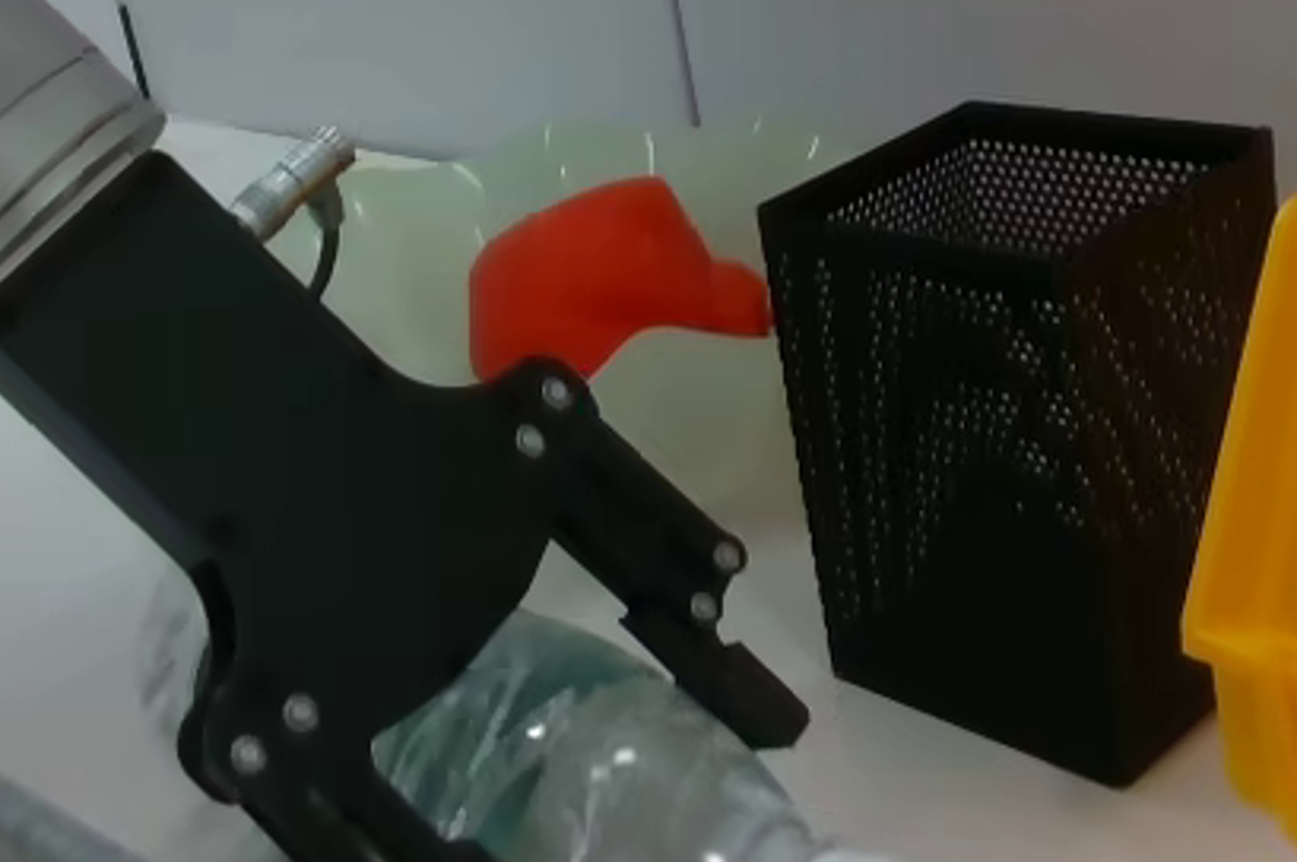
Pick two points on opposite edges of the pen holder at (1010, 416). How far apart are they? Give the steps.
Physical span ≈ 13.1 cm
Opposite edges: (952, 725), (1030, 109)
Span in the image = √((1030 − 952)² + (725 − 109)²) = 621 px
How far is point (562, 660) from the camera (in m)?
0.331
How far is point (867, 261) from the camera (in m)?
0.366
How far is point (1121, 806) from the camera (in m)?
0.362
